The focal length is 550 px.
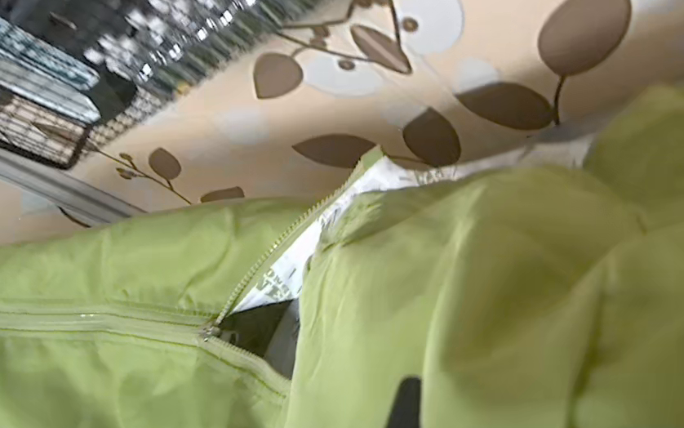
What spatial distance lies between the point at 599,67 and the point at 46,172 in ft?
2.57

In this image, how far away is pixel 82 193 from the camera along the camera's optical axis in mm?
912

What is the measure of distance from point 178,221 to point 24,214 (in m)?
0.59

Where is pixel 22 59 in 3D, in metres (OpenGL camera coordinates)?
(-0.186, 0.089, -0.348)

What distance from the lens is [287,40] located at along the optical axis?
0.53m

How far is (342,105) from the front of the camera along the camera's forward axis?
596 millimetres

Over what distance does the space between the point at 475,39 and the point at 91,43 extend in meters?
0.30

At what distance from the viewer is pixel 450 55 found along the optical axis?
49.7 cm

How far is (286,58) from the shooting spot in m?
0.55

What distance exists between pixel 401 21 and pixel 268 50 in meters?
0.14

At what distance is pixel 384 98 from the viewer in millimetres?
570

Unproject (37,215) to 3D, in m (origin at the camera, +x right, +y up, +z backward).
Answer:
(-0.432, 0.011, -0.900)

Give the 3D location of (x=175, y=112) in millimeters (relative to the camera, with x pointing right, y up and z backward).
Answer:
(-190, 117, -678)

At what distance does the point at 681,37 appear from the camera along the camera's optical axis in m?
0.42

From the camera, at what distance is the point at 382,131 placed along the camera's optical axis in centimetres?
61.9

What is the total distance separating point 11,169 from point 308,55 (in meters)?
0.54

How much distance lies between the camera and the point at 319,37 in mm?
514
